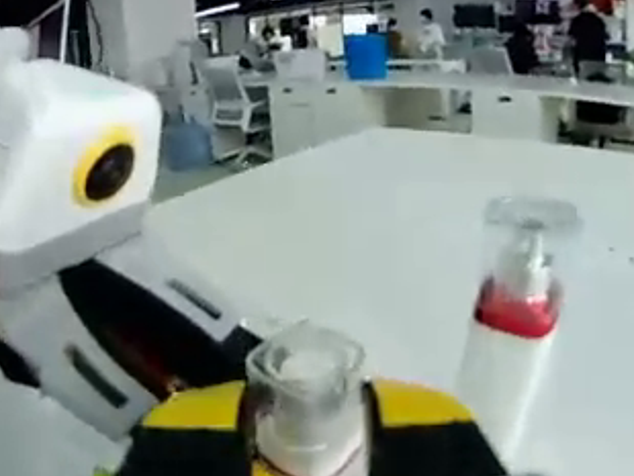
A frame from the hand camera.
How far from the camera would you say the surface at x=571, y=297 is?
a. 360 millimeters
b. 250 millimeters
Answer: a.
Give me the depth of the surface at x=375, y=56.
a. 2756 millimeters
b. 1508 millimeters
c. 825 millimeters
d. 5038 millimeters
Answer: a.
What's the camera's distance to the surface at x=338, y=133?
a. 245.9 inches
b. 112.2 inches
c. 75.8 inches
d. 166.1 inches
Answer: b.
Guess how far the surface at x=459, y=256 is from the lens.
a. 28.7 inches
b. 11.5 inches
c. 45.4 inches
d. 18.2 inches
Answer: d.
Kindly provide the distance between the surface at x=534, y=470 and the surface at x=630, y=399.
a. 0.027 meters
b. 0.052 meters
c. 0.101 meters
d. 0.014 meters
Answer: c.
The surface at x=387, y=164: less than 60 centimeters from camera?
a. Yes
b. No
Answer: b.
